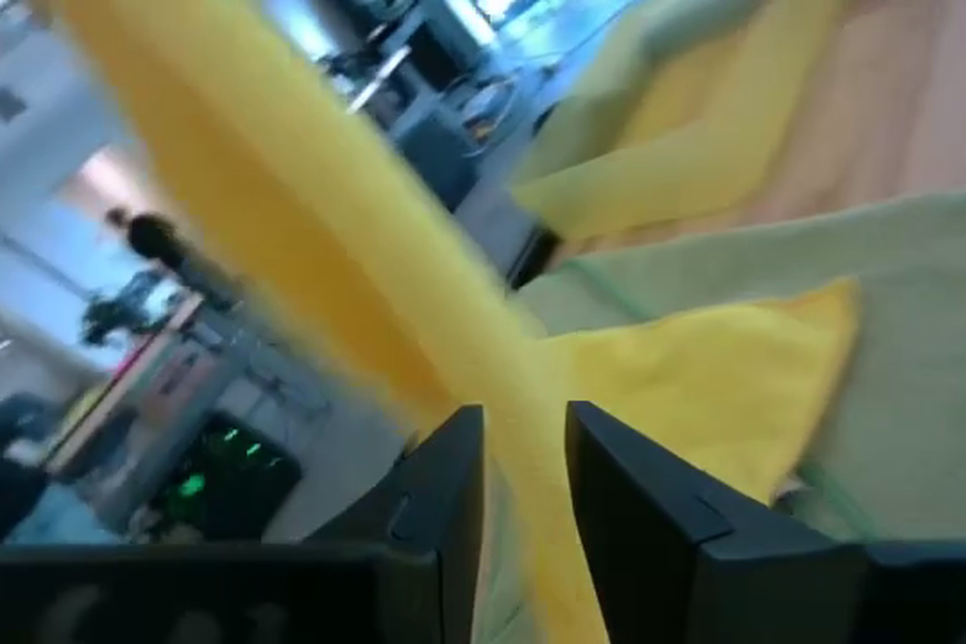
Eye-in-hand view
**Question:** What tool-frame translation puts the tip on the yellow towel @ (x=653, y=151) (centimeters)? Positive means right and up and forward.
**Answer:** (10.1, 3.7, 26.7)

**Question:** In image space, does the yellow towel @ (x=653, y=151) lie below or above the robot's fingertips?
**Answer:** above

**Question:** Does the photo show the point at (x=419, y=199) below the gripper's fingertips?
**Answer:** no

